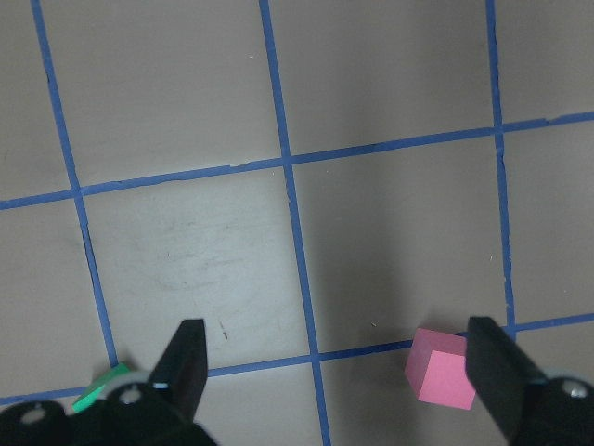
From the surface at (484, 385) to the surface at (526, 243) it is 43 centimetres.
The surface at (515, 76) lies at a distance from the surface at (364, 172) of about 19 centimetres.
Along the viewing axis, the surface at (299, 419) lies beyond the surface at (484, 385) by 40 centimetres.
The vector from the surface at (472, 246) to the surface at (299, 419) has a length of 29 centimetres.
Measured from the camera, the surface at (364, 172) is 49 centimetres away.
The depth of the surface at (515, 76) is 47 centimetres.
